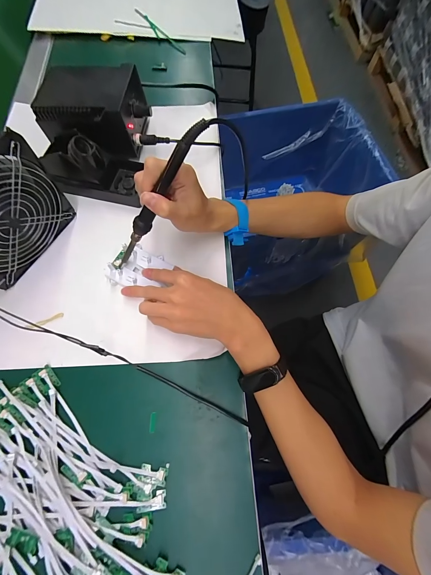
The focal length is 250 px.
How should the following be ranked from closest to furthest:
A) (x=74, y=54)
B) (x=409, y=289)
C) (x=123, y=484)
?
(x=123, y=484) < (x=409, y=289) < (x=74, y=54)

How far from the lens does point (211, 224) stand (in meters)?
0.350

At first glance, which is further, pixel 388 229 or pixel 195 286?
pixel 388 229

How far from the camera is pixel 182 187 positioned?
0.290 m

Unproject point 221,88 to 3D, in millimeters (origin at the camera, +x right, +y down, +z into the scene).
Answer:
(35, -1199, 1511)

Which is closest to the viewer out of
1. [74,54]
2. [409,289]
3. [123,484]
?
[123,484]

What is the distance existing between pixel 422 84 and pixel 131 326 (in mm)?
1577

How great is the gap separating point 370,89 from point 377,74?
0.092 metres

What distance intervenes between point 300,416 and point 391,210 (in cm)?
29.4

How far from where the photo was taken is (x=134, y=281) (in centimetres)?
34.8

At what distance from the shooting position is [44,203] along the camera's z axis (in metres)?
0.330

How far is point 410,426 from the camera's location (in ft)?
0.990

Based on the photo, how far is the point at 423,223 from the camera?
31.0 cm

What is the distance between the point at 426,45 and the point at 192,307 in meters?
1.610

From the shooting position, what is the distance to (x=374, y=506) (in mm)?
243

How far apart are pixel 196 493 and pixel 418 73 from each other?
5.591 ft

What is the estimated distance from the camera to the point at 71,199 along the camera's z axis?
412 millimetres

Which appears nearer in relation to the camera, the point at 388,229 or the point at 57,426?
the point at 57,426

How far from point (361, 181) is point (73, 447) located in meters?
0.915

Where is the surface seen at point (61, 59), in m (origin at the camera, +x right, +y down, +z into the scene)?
(-0.339, -0.500, 0.551)

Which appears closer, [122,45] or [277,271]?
[122,45]

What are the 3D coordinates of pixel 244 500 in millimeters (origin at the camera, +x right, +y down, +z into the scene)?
(32, 236, 278)

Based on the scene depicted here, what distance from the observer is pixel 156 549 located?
25.4 centimetres
